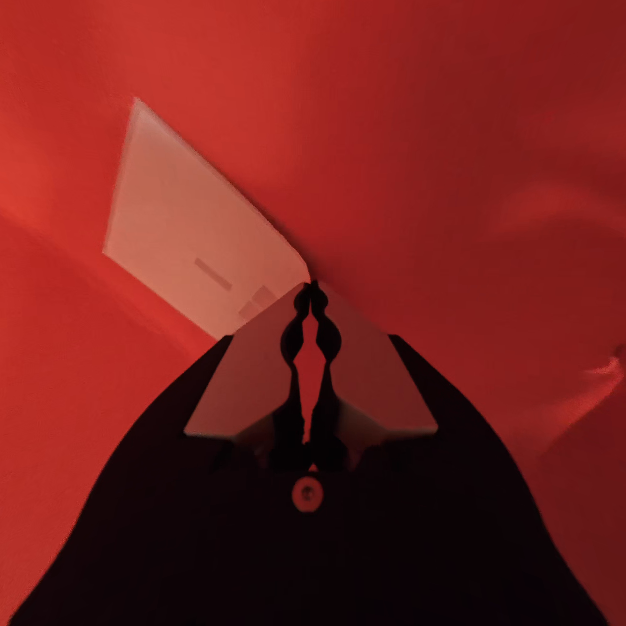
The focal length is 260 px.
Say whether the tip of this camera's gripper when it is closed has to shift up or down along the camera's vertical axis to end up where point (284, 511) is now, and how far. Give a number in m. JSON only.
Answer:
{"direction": "down", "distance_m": 0.051}

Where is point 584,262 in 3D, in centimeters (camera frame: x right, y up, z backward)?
(15.5, 2.9, -14.9)

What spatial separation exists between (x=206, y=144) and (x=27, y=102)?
104mm

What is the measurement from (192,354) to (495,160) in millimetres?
260

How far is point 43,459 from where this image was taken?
0.636 ft

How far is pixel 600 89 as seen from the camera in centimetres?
11.1

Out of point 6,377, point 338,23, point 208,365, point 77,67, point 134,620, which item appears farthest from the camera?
point 6,377

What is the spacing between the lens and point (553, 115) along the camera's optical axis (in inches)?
4.63

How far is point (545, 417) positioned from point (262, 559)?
0.27 metres

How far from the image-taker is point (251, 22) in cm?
11.5

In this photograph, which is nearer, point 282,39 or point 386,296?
point 282,39

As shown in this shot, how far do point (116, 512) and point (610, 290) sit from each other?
0.804ft

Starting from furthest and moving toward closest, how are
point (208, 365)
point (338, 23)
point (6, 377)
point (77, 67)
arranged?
point (6, 377), point (77, 67), point (338, 23), point (208, 365)

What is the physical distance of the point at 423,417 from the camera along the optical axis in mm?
67

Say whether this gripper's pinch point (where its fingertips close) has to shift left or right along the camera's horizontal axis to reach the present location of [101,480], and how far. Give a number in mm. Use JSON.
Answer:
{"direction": "left", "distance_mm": 44}

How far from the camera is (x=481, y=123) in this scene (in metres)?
0.12

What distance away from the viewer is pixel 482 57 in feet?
0.36

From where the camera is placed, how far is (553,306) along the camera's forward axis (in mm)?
166

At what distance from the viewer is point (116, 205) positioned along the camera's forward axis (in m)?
0.17

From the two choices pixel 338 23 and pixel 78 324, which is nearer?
pixel 338 23

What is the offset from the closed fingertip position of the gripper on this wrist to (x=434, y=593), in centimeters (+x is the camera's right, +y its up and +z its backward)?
(1.9, -5.6, 11.4)

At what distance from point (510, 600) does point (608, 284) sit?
195 millimetres

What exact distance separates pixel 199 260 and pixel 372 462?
17.1 cm

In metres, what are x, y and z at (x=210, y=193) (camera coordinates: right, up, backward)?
(-0.062, 0.071, -0.157)

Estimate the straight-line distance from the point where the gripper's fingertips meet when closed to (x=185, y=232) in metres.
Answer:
0.09

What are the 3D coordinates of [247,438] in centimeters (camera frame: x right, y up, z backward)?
(-1.6, -3.1, -6.4)

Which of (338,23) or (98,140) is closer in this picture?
(338,23)
